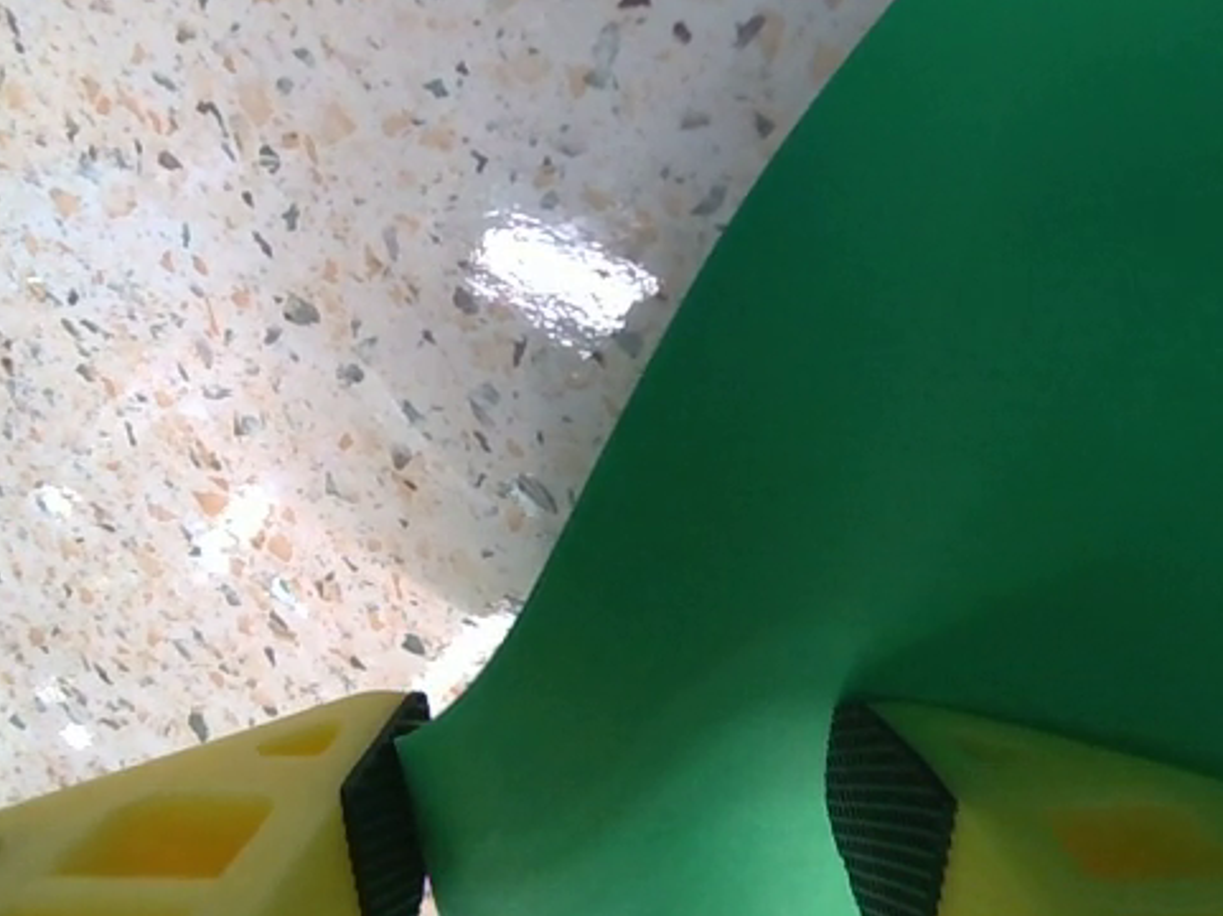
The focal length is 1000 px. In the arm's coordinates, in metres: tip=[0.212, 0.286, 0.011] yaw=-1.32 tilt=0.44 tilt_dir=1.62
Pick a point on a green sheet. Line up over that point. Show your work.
Green sheet: at (1036, 410)
Where the gripper would land: (644, 739)
Error right in the picture ≈ 0.029 m
Error up in the picture ≈ 0.038 m
Picture right, in the arm's axes = (cos(yaw), sin(yaw)) = (cos(-1.32), sin(-1.32)) = (0.248, -0.969)
Picture up, in the arm's axes = (-sin(yaw), cos(yaw)) = (0.969, 0.248)
Move = error right × picture right + error up × picture up = 0.029 × (0.248, -0.969) + 0.038 × (0.969, 0.248) = (0.044, -0.019) m
Goal = tip + move = (0.212, 0.286) + (0.044, -0.019) = (0.256, 0.267) m
Length of the move = √(0.044² + (-0.019)²) = 0.048 m
Lined up before moving (within 0.02 m)? 0.048 ≥ 0.02, so no
